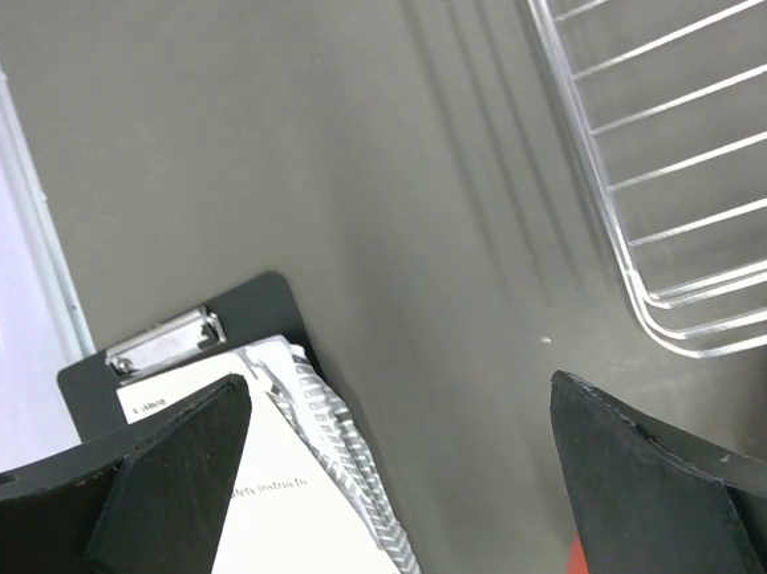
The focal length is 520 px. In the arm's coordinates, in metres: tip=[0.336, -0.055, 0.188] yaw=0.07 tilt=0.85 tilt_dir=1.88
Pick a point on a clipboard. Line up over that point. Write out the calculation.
Clipboard: pixel (256, 310)
Where the gripper would land: (475, 336)
Error right in the picture ≈ -0.145 m
Error up in the picture ≈ 0.014 m
Picture right, in the arm's axes = (cos(yaw), sin(yaw)) = (cos(0.07), sin(0.07)) = (0.998, 0.070)
Picture up, in the arm's axes = (-sin(yaw), cos(yaw)) = (-0.070, 0.998)
Move = error right · picture right + error up · picture up = -0.145 · (0.998, 0.070) + 0.014 · (-0.070, 0.998) = (-0.146, 0.004) m
New position = tip + move = (0.336, -0.055) + (-0.146, 0.004) = (0.190, -0.051) m
Distance to move = √((-0.146)² + 0.004²) = 0.146 m
Lined up to begin with (within 0.02 m)? 0.146 ≥ 0.02, so no
